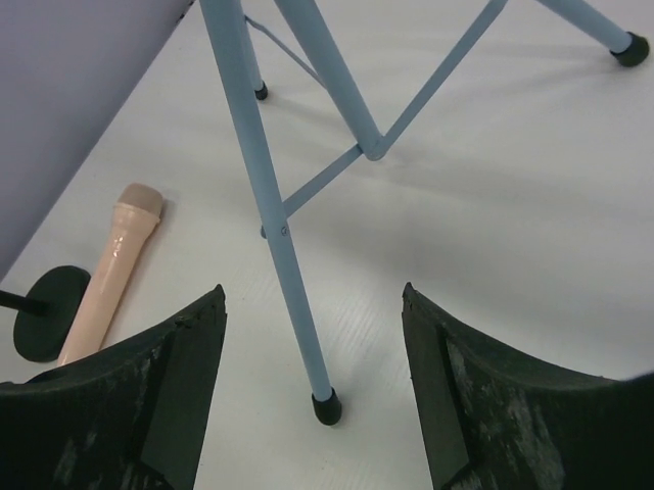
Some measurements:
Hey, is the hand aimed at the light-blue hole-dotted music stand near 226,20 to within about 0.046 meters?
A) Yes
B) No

B) No

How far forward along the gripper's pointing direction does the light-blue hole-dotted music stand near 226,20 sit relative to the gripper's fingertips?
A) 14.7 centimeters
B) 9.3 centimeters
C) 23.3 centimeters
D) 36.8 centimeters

B) 9.3 centimeters

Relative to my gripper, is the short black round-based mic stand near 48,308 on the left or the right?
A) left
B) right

A) left

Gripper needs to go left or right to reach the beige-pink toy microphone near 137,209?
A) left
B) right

A) left

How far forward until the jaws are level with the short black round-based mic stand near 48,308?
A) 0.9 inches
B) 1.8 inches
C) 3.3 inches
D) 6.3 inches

D) 6.3 inches

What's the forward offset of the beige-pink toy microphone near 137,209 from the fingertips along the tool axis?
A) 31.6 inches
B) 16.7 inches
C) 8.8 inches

C) 8.8 inches

